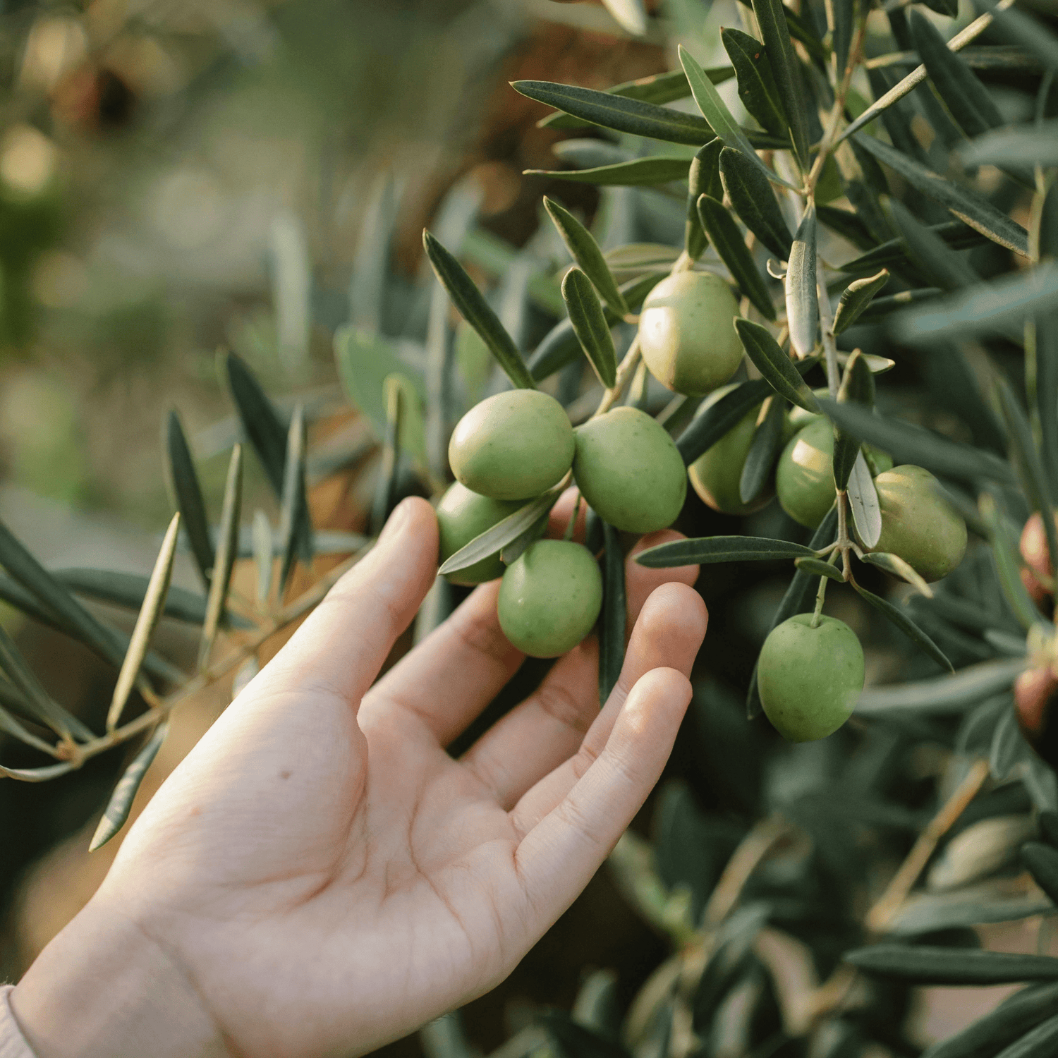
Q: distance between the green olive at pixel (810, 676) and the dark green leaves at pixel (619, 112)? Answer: 117 millimeters
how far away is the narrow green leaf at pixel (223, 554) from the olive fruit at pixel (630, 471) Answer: 106 millimeters
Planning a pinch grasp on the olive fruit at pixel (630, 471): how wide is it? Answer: 22 millimeters
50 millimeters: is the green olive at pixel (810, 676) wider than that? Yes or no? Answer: no
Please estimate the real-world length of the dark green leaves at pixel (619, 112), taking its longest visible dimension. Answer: 41 millimeters
